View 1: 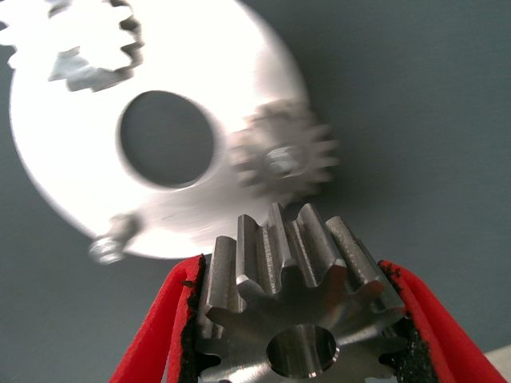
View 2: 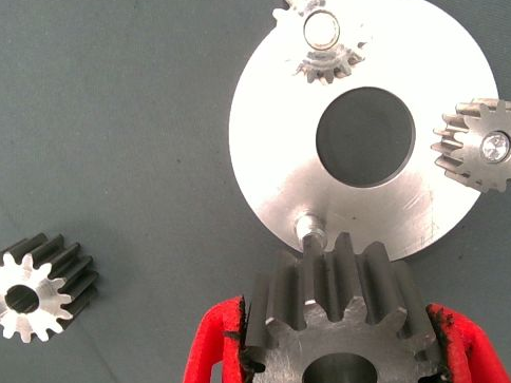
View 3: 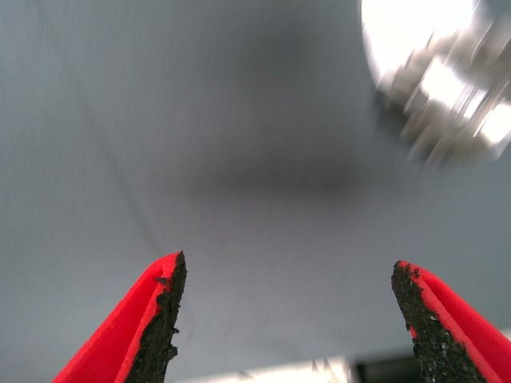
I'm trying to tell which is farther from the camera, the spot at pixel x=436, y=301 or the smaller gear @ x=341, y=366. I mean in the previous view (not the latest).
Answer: The spot at pixel x=436, y=301
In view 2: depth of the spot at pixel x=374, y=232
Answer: 0.219 metres
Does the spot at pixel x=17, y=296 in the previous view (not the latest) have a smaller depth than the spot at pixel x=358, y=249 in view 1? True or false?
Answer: False
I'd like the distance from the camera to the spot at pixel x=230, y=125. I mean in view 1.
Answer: 0.151 metres
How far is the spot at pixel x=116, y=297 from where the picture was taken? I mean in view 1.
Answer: 0.196 metres
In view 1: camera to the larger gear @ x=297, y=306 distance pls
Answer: 0.067 metres
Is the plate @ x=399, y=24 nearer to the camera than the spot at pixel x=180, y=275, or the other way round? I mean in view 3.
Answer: The spot at pixel x=180, y=275
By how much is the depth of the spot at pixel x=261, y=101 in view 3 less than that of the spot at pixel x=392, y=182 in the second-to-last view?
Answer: 0.064 metres
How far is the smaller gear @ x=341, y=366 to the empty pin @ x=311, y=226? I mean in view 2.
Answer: 0.125 metres
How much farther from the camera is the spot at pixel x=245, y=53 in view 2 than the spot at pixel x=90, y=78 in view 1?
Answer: 0.080 metres
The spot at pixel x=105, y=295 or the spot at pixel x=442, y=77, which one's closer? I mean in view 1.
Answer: The spot at pixel x=442, y=77
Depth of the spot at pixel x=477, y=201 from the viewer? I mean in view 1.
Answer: 0.192 metres
